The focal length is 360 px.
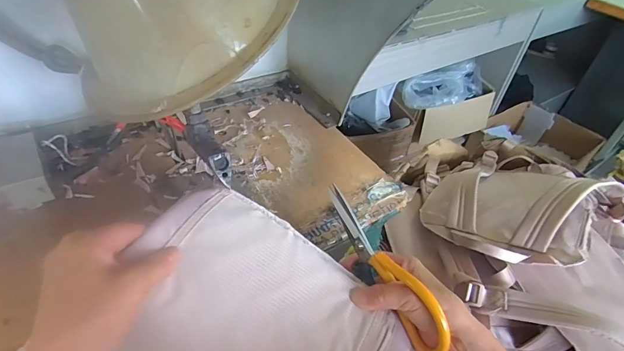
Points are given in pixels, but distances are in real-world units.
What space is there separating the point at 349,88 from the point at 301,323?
0.36 m

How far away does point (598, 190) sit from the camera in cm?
71.2

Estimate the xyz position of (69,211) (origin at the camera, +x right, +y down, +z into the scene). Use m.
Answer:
(-0.287, 0.043, 0.441)

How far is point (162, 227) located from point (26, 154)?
0.26 metres

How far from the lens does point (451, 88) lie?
1261 mm

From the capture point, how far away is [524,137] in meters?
1.65

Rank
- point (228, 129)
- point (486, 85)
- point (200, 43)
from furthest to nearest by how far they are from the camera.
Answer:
point (486, 85) → point (228, 129) → point (200, 43)

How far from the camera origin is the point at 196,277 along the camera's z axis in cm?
28.9

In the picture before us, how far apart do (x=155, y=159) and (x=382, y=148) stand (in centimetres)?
76.3

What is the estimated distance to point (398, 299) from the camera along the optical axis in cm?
33.0

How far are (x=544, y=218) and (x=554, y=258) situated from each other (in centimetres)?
6.3

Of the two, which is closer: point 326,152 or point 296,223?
point 296,223

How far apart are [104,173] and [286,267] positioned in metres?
0.31

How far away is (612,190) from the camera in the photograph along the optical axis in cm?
69.8

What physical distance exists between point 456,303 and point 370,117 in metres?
0.82

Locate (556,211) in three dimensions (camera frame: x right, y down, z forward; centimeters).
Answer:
(39.4, 5.9, 57.1)

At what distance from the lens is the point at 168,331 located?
0.27m

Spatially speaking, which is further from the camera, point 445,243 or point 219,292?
point 445,243

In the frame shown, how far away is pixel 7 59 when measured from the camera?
457 millimetres

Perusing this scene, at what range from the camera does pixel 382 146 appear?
3.698ft

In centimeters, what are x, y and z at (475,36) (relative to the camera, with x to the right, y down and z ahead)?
(51.7, -43.8, 112.2)

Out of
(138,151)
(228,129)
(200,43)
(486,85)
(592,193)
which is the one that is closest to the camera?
(200,43)

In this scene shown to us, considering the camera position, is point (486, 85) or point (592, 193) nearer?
point (592, 193)
